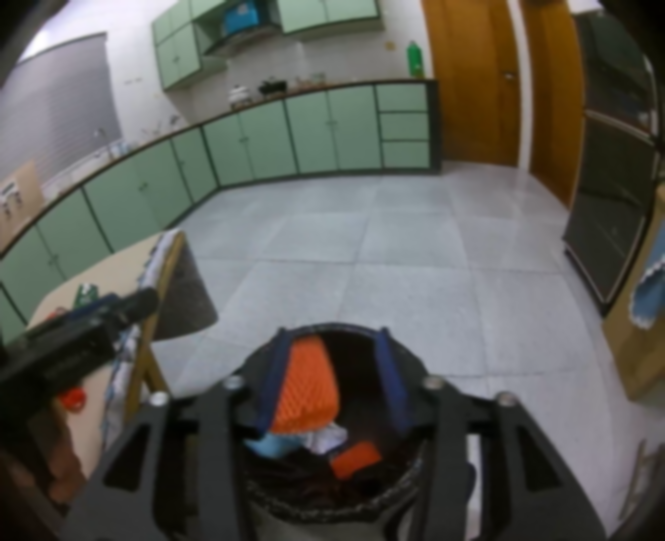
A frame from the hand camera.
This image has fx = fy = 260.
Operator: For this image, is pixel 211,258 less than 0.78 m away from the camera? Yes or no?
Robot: No
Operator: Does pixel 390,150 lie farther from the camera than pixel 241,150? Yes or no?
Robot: No
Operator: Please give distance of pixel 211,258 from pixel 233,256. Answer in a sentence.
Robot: That's roughly 0.15 m.
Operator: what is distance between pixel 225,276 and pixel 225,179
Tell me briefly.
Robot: 1.52 m
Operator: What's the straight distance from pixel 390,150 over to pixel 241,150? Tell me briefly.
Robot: approx 1.28 m
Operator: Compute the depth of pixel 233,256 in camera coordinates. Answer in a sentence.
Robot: It's roughly 1.25 m from the lens.
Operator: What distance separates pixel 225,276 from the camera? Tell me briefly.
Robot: Estimated at 1.12 m.
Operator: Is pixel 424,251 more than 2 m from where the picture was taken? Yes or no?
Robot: No
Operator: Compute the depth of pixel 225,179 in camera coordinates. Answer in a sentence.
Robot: I'd say 2.20 m.
